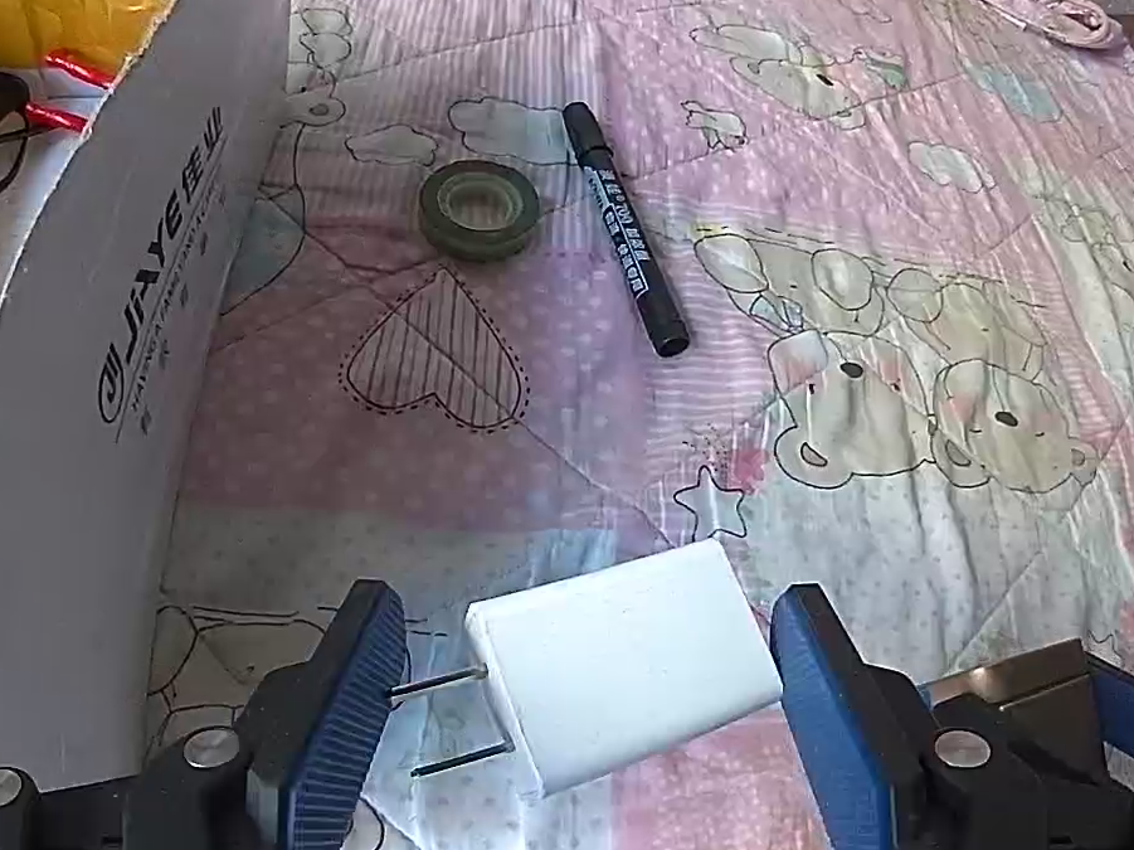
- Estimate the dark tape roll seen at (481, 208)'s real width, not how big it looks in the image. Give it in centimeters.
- 4.9 cm.
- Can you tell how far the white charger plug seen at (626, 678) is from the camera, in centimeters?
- 10.6 cm.
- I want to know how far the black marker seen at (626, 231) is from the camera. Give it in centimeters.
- 30.1 cm.
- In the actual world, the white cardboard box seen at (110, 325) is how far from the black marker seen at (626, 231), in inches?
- 8.0 in.
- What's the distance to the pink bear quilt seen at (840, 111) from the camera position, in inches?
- 16.3 in.
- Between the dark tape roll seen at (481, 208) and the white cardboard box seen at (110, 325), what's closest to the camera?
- The white cardboard box.
